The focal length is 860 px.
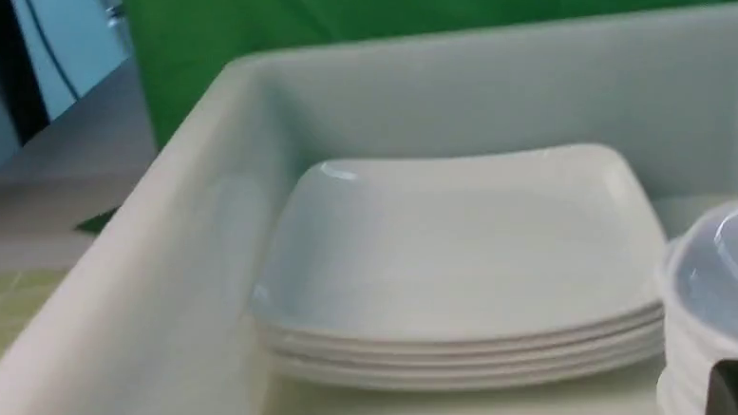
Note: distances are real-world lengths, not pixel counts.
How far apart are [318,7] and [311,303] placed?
0.253m

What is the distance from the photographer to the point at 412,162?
0.631m

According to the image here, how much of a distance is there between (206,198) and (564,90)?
0.280 metres

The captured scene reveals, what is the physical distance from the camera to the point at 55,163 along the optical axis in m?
0.862

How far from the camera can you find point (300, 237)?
55.0 centimetres

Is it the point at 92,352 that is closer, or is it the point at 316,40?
the point at 92,352

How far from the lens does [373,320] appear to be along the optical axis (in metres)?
0.483

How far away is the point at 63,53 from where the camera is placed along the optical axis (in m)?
1.110

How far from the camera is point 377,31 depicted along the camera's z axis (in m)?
0.641

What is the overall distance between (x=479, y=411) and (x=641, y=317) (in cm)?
9.6

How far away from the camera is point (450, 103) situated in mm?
618

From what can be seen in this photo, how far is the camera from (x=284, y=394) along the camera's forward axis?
0.476 m

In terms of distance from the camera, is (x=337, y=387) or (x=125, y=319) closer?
(x=125, y=319)

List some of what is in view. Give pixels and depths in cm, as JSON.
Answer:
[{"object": "square plate", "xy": [458, 241], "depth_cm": 55.6}, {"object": "white tub", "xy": [154, 221], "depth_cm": 39.4}]

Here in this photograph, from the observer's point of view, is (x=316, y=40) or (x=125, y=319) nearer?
(x=125, y=319)

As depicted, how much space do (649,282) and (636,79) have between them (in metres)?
0.201

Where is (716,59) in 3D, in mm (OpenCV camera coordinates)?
(246, -105, 588)

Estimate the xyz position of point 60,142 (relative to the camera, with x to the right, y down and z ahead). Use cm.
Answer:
(-31.3, -6.6, 91.5)
